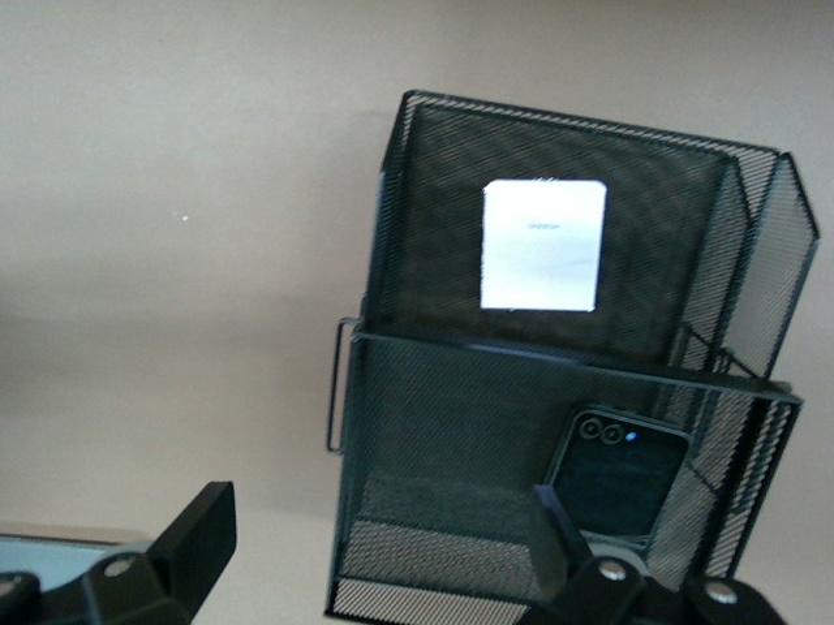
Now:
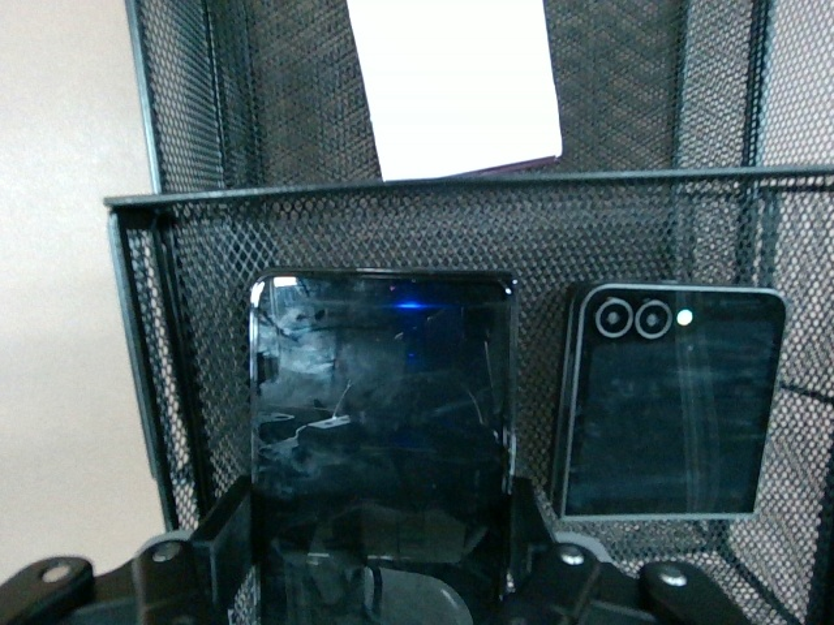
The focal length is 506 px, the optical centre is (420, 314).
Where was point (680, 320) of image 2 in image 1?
[627, 438]
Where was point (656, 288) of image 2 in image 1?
[619, 418]
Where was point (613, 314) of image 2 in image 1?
[591, 426]
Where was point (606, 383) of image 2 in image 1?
[579, 459]
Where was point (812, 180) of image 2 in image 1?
[740, 366]
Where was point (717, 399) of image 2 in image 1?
[638, 482]
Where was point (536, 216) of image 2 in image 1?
[563, 362]
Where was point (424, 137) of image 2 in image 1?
[512, 287]
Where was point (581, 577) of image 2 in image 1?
on the gripper
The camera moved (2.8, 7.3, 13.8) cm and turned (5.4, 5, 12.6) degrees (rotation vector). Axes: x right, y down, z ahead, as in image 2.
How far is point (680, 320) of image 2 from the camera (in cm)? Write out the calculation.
Same point in image 1: (627, 438)
Lens distortion: small
Without the rotation = (627, 438) rotated by (-5.4, -5, -12.6) degrees = (608, 441)
Shift in y = 441 - 320 = 121 px
Pixels from centre = 441 - 314 = 127 px
Depth = (focal length * move down - pixels from centre * move ahead) / shift = (506 * 7.3 - 127 * 13.8) / 121 = (3693.8 - 1752.6) / 121 = 1941.2 / 121 = 16.0 cm
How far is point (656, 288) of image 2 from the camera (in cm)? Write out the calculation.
Same point in image 1: (619, 418)
Lens distortion: small
Without the rotation = (619, 418) rotated by (-5.4, -5, -12.6) degrees = (596, 423)
Shift in y = 423 - 288 = 135 px
Pixels from centre = 423 - 314 = 109 px
Depth = (focal length * move down - pixels from centre * move ahead) / shift = (506 * 7.3 - 109 * 13.8) / 135 = (3693.8 - 1504.2) / 135 = 2189.6 / 135 = 16.2 cm
